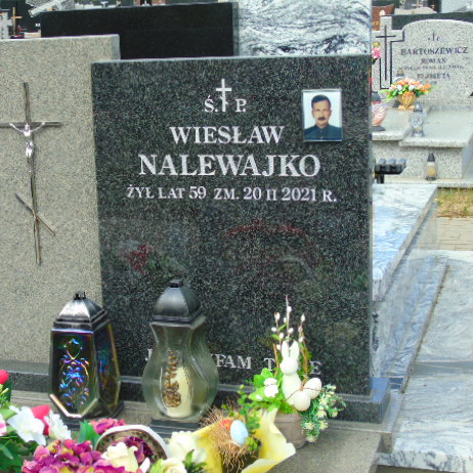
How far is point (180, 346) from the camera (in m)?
2.252
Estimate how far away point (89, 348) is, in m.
2.342
